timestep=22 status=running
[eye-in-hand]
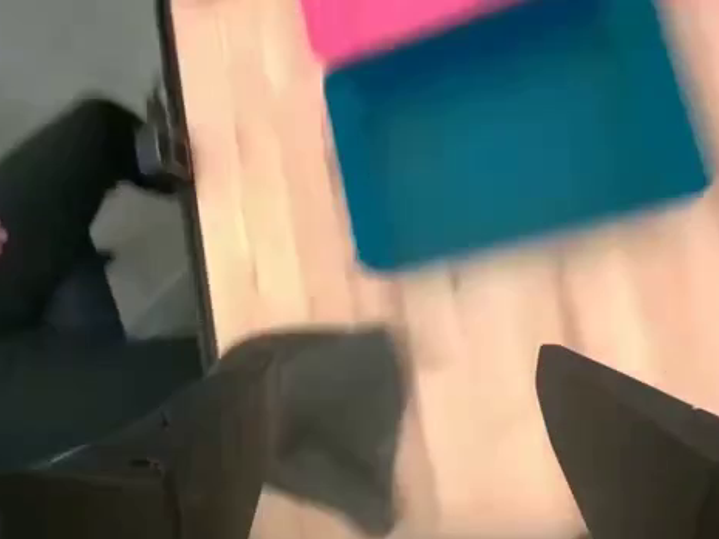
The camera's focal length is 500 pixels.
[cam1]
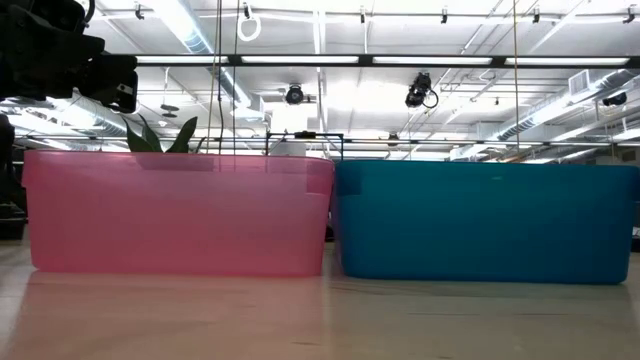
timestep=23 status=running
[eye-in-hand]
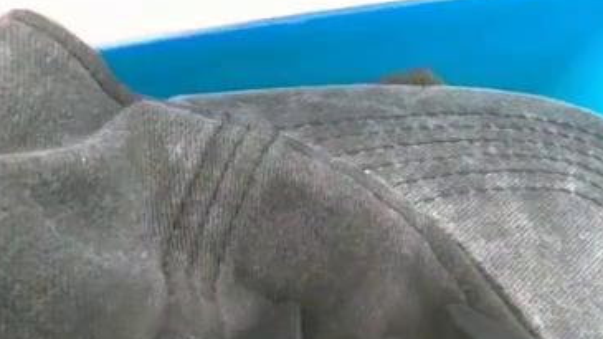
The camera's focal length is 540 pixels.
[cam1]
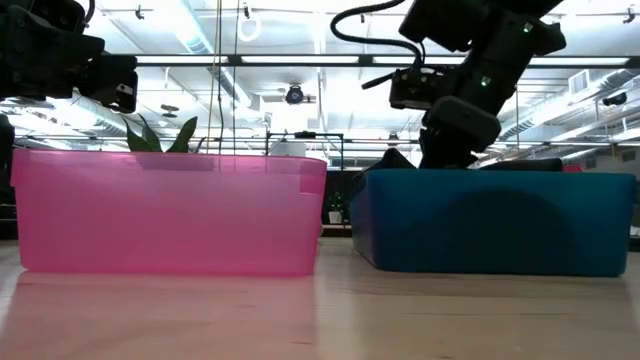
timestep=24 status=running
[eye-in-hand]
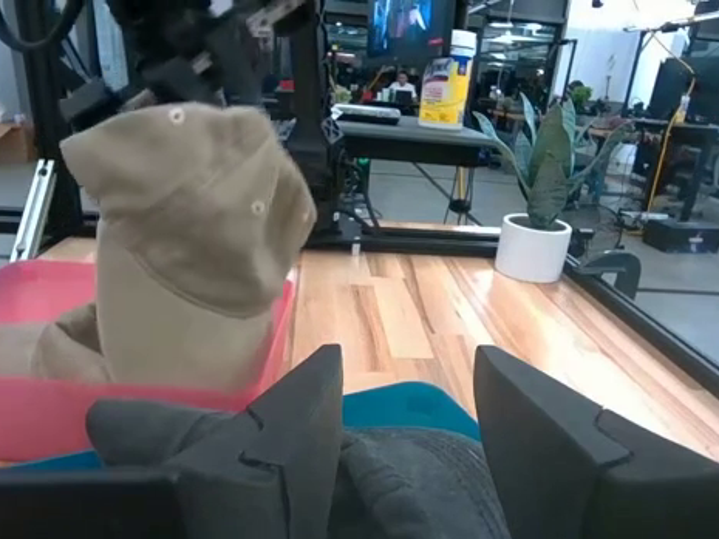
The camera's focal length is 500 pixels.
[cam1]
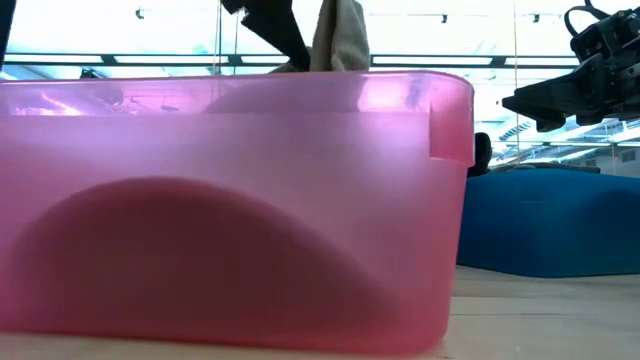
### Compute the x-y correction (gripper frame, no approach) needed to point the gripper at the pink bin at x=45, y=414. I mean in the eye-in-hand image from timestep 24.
7.9 inches to the left, 4.8 inches down

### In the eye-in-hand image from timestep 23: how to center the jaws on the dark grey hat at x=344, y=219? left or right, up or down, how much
0.3 inches to the left, 1.0 inches up

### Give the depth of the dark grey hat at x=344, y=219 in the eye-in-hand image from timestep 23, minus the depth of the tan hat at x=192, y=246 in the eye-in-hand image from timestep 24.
-6.9 inches

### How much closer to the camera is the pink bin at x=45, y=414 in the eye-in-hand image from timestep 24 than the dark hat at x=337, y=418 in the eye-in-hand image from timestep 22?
6.2 inches

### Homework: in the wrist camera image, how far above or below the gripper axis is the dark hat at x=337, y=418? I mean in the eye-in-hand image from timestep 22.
8.6 inches down

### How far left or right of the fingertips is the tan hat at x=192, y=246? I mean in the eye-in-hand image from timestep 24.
4.2 inches to the left

